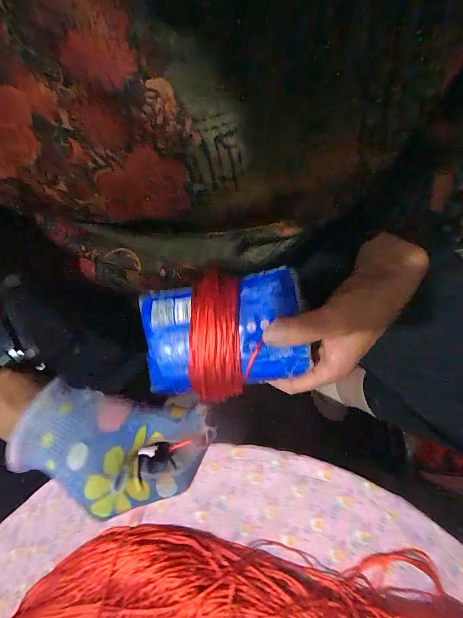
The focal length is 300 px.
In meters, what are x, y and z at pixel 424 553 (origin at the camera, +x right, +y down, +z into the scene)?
(0.199, 0.252, 0.281)

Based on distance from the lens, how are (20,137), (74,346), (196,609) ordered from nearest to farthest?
1. (20,137)
2. (74,346)
3. (196,609)

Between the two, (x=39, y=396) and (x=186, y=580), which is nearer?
(x=39, y=396)

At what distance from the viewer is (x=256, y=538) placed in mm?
308

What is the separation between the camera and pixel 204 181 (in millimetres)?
184

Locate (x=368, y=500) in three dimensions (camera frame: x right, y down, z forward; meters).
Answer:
(0.149, 0.207, 0.301)

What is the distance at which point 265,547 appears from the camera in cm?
30.4

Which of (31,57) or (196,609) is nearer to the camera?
(31,57)

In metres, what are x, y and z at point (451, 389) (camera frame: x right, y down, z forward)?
(0.541, 0.202, 0.687)

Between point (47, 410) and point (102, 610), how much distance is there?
0.843ft

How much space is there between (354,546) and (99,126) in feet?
1.372

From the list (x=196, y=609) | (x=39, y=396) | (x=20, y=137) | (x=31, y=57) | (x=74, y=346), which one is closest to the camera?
(x=31, y=57)

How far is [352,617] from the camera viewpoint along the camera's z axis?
0.258 m

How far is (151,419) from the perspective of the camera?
0.205 metres

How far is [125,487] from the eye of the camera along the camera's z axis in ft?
0.601

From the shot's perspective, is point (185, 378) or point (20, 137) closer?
point (20, 137)

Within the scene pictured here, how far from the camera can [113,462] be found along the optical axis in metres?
0.187

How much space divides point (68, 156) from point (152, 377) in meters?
0.154

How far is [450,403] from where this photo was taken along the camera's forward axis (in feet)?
2.232

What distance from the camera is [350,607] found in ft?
0.863

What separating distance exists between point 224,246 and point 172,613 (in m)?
0.355

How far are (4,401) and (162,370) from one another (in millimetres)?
104

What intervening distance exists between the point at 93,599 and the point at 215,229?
1.248 feet
